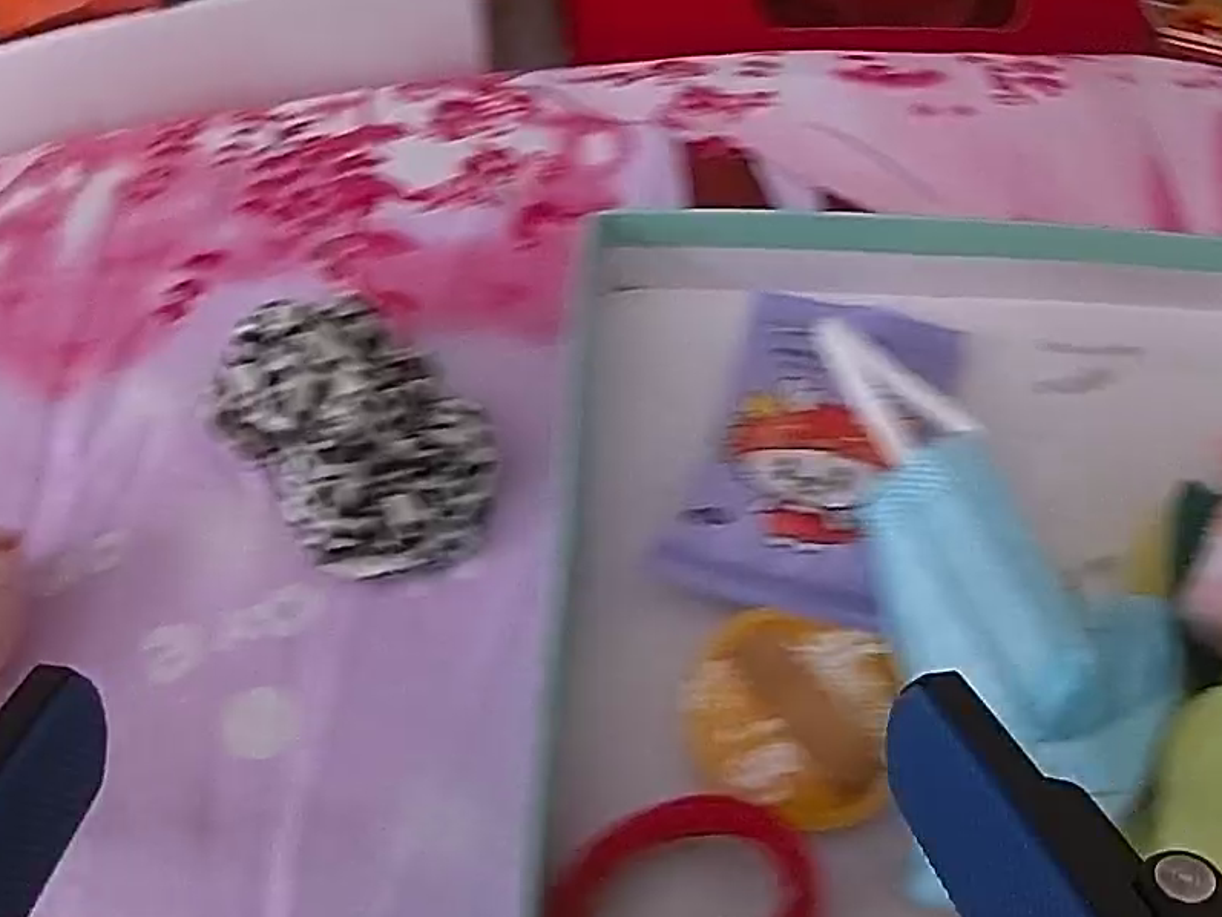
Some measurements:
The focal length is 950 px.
teleop here, will the black-and-white spotted cloth near (381, 462) fit between the pads at 3 cm open? Write 1 for yes and 0 for no.
0
In the actual world, the black-and-white spotted cloth near (381, 462) is how far from the purple packet near (764, 523) (cm)? No need to be exact. Answer in a sentence.
Taking depth into account, the black-and-white spotted cloth near (381, 462) and the purple packet near (764, 523) are 9 cm apart.
Longest visible extent of the black-and-white spotted cloth near (381, 462) (cm)? No need to be exact. Answer in a sentence.
Tip to tip, the black-and-white spotted cloth near (381, 462) measures about 8 cm.
In this picture, how far from the camera is the black-and-white spotted cloth near (381, 462) (cm)? No need to be exact. Answer in a sentence.
The distance from the camera to the black-and-white spotted cloth near (381, 462) comes out to 23 cm.
